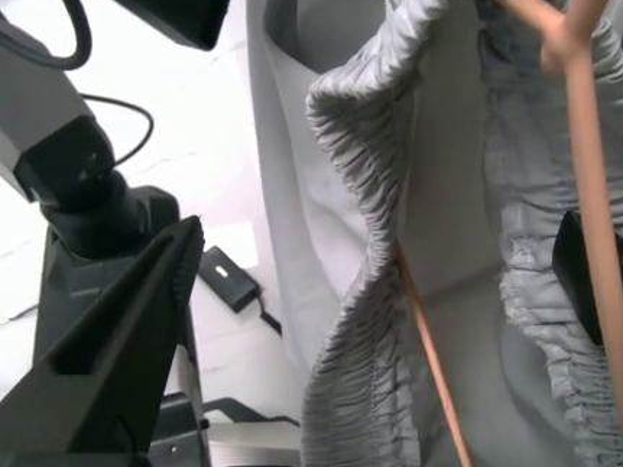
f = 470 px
### Range to point <114, 25> (m)? Number only.
2.11

### Tell me by how much point <269, 341> is farther from the camera than point <5, 135>. Give it in m. Number only.
0.84

### is point <221, 271> more distant from the lens than point <195, 169>
Answer yes or no.
no

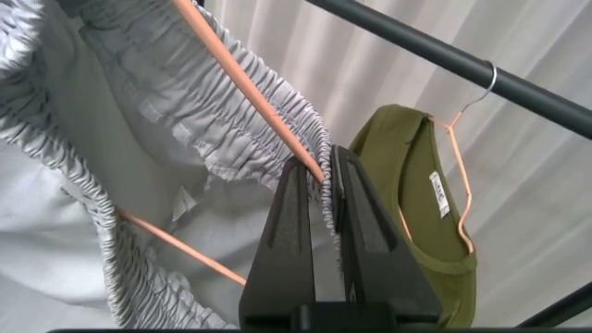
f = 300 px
### Range to point <352, 119> (m)? Number only.
1.10

### Tell me by how much point <316, 94> is farther from the camera than point <476, 117>. Give it in m. Number only.
0.27

### is point <441, 267> more distant from the lens than point <380, 89>
Answer yes or no.
no

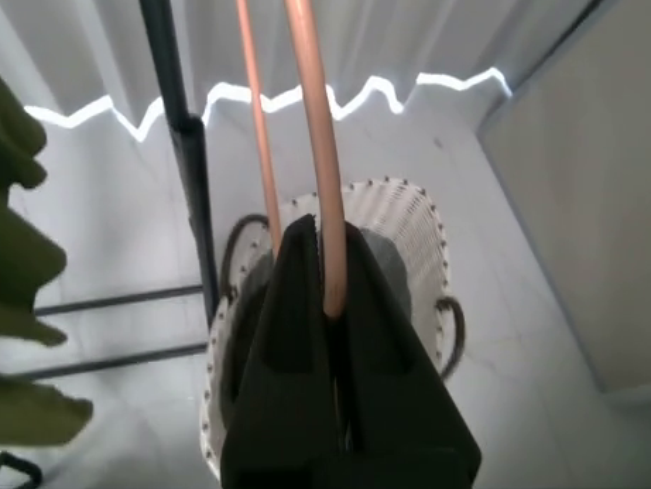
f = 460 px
### Range to point <425, 41> (m)? Number only.
1.23

### Tell me by how much point <345, 98> is farther from the camera than point <219, 358>. Give it in m. Number only.
0.73

### is point <564, 14> more distant from the lens than point <421, 208>
Answer yes or no.
yes

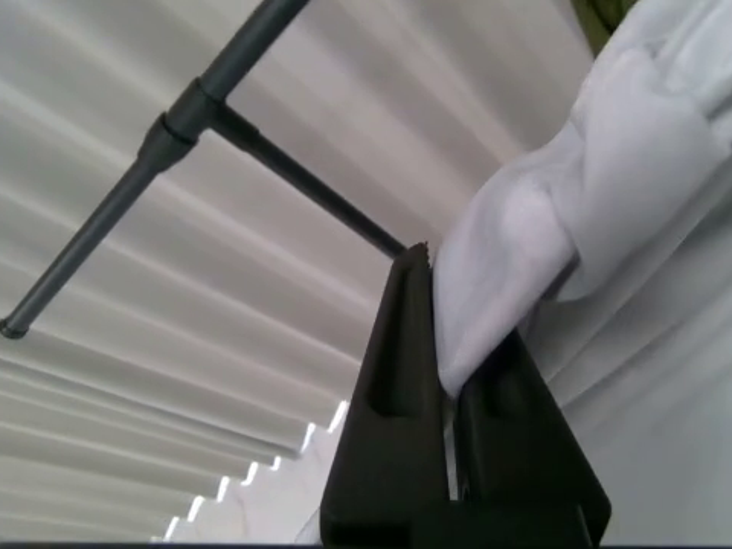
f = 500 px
### Range to point <214, 499> (m)? Number only.
2.04

### is point <285, 325> more distant from the lens than point <54, 511>
Answer yes or no.
no

